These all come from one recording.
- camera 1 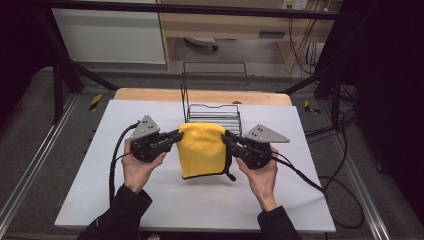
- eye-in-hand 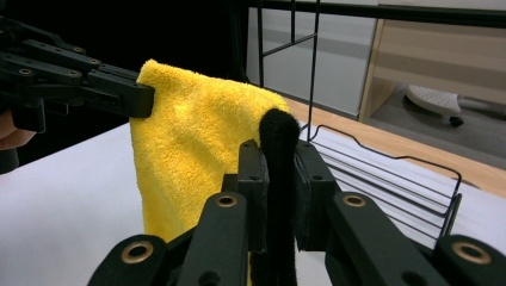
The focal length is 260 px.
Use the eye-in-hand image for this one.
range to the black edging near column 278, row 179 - 8.9 cm.
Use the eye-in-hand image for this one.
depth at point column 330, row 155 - 42.1 cm.
